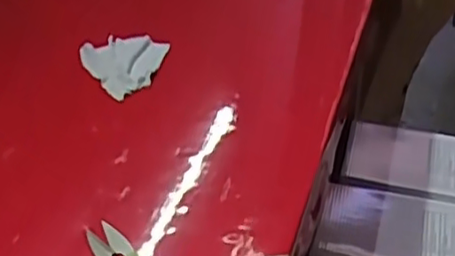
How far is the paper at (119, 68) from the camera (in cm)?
55.1
